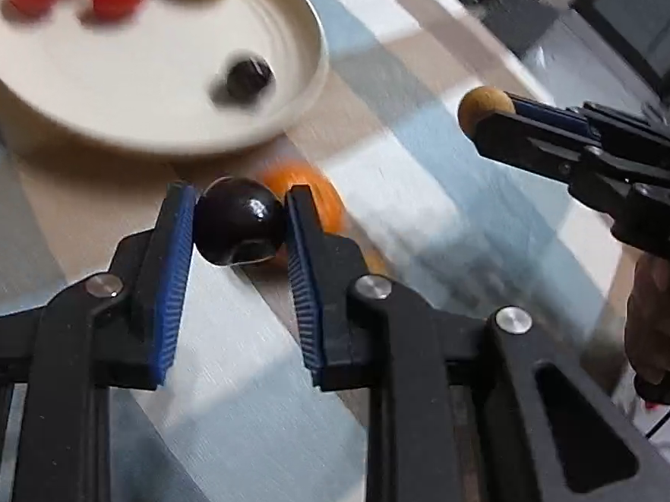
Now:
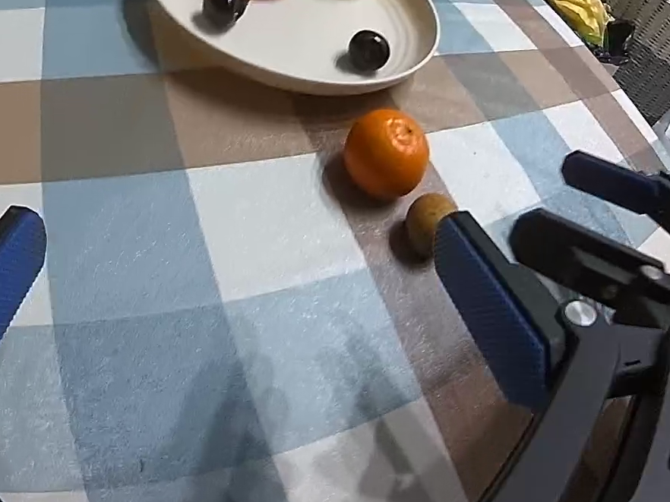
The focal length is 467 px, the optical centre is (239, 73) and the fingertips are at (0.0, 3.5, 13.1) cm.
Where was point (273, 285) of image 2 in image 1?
[191, 414]
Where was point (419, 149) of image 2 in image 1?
[332, 206]
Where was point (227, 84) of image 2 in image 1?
[92, 160]
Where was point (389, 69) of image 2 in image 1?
[275, 99]
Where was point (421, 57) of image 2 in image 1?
[309, 73]
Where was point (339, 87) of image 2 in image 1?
[225, 142]
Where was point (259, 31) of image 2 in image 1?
[113, 73]
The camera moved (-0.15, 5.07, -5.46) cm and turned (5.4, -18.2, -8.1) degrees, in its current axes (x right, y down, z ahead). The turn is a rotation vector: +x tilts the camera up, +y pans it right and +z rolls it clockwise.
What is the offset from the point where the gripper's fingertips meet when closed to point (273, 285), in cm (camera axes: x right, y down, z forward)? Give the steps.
In image 1: (191, 414)
Lens distortion: too large to triangulate
Depth by eye ≈ 19.5 cm
Right of the camera ≈ 1.5 cm
Down from the camera ≈ 9.6 cm
From the fingertips = (right, down, depth) − fingertips = (1.5, 9.6, 19.5) − (0.0, 3.5, 13.1) = (1.5, 6.1, 6.4) cm
Between the fingers? no
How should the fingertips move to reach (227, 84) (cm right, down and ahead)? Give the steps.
In image 1: (92, 160)
Lens distortion: small
With the camera's turn undone = (92, 160) rotated by (-5.4, 18.2, 8.1) degrees = (230, 190)
Disparity in y = 190 − 84 = 106 px
Pixels from centre = 190 − 73 = 117 px
Depth = (focal length × move down − pixels from centre × move ahead) / disparity = (467 × 5.07 − 117 × (-5.46)) / 106 = (2367.69 − (-638.82)) / 106 = 3006.51 / 106 = 28.4 cm
Right of the camera = (x − centre x) × depth / focal length = (227 − 239) × 28.4 / 467 = -0.7 cm
Down from the camera = (y − centre y) × depth / focal length = (84 − 73) × 28.4 / 467 = 0.7 cm
From the fingertips = (right, down, depth) − fingertips = (-0.7, 0.7, 28.4) − (0.0, 3.5, 13.1) = (-0.7, -2.8, 15.3) cm
Between the fingers? no
